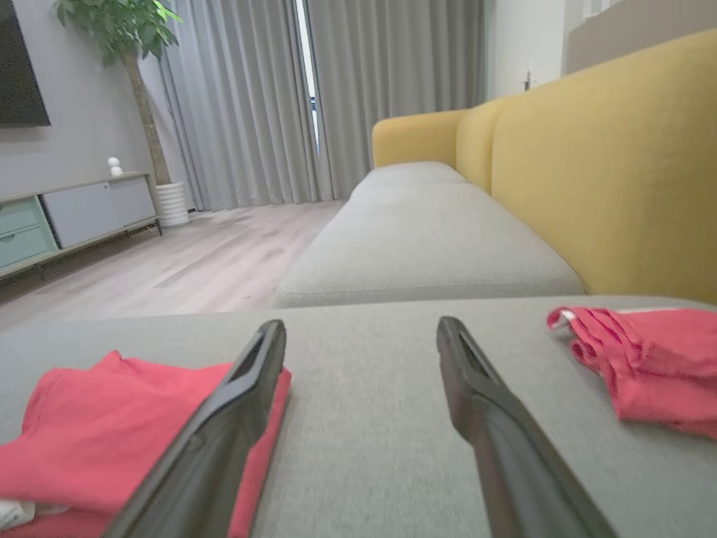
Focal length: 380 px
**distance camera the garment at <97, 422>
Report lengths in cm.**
roughly 24.2cm

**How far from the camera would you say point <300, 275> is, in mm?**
roughly 706mm

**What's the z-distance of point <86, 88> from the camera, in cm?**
roughly 276.3cm

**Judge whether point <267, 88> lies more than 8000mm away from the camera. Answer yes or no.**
no

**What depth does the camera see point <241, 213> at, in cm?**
roughly 358.8cm

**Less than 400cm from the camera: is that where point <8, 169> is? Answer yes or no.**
yes

